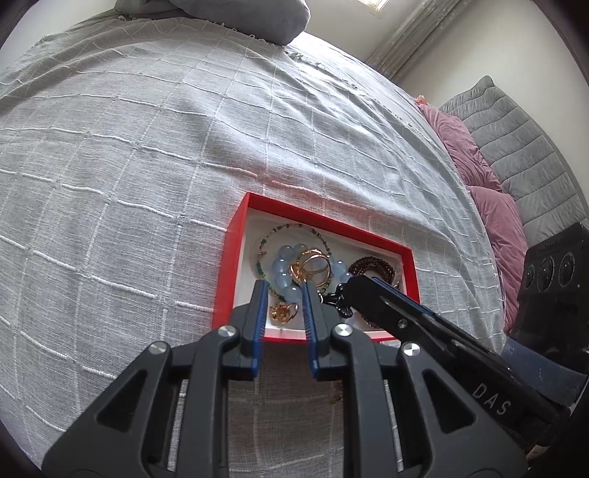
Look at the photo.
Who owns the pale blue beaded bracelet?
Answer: The photo can't tell us who owns the bracelet.
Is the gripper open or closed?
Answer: Open
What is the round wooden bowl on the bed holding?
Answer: The container on the bed is a rectangular box rather than a round wooden bowl, and it holds jewellery.
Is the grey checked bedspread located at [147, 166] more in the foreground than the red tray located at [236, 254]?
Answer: no
